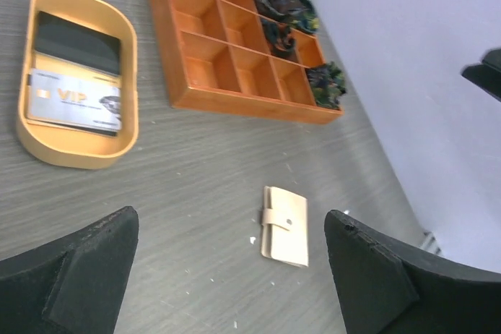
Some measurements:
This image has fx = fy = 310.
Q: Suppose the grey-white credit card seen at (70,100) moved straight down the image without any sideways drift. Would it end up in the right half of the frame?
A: no
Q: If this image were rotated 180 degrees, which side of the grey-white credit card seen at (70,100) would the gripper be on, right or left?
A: left
